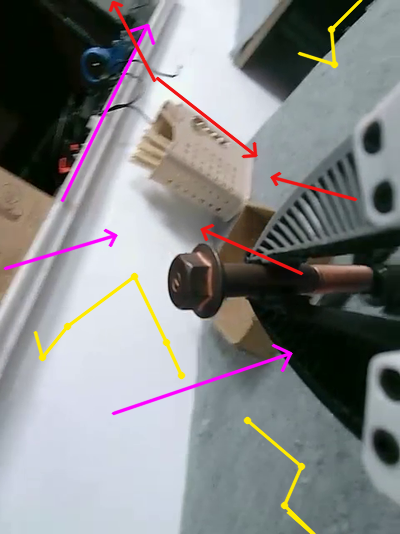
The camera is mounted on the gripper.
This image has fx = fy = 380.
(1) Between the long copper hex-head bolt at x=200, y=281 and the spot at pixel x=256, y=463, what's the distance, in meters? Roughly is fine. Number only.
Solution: 0.32
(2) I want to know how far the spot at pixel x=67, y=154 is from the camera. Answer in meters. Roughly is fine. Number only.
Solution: 0.59
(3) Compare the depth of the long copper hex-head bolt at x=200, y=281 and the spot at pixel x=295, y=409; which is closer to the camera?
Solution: long copper hex-head bolt at x=200, y=281
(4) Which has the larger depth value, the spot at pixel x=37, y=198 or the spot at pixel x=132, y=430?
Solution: spot at pixel x=37, y=198
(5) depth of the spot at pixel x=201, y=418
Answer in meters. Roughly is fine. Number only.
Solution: 0.47
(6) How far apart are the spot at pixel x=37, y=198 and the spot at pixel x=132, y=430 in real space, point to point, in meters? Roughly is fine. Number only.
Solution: 0.33
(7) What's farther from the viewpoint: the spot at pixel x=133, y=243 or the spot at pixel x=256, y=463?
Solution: spot at pixel x=133, y=243
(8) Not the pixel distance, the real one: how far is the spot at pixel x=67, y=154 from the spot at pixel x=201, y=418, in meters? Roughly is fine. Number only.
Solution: 0.44
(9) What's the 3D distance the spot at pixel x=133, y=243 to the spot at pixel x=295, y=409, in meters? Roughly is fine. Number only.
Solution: 0.34
